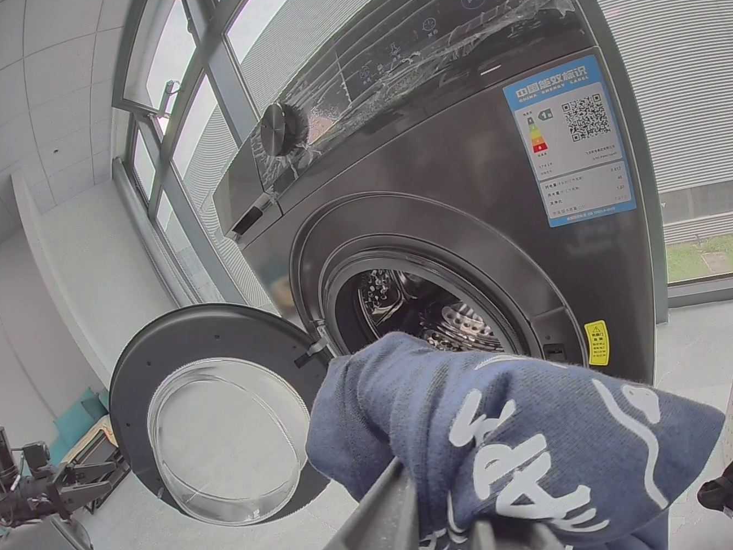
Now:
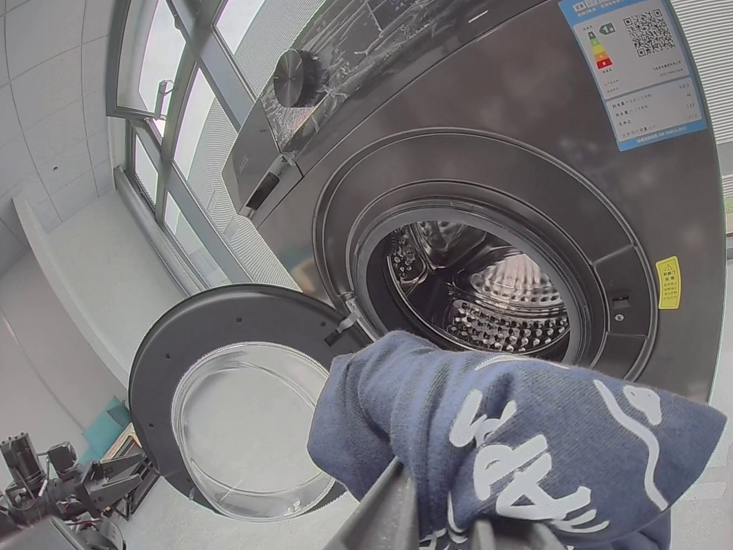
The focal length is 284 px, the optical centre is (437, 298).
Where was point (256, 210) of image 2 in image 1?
[241, 235]
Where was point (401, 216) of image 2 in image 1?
[365, 262]
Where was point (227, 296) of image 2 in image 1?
[207, 314]
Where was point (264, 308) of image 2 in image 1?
[241, 328]
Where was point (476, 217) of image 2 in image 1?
[428, 272]
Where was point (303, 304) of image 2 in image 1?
[277, 326]
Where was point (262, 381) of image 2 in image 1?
[234, 395]
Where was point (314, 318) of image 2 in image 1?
[286, 341]
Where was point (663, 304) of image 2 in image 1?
[593, 360]
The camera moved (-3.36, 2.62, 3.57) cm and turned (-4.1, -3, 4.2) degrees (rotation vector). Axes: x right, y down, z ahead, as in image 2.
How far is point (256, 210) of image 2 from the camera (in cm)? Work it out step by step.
In image 1: (241, 235)
Lens distortion: too large to triangulate
Depth by eye: about 40.2 cm
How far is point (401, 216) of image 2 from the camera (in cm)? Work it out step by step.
In image 1: (365, 262)
Lens distortion: small
Without the rotation = (365, 262) rotated by (4.1, 3, -4.2) degrees = (377, 247)
Parallax in y = 247 - 216 = 31 px
Pixels from centre = 247 - 298 = -51 px
Depth = (focal length * move down - pixels from centre * move ahead) / parallax = (284 * 2.62 - (-51) * 3.57) / 31 = (744.08 - (-182.07)) / 31 = 926.15 / 31 = 29.9 cm
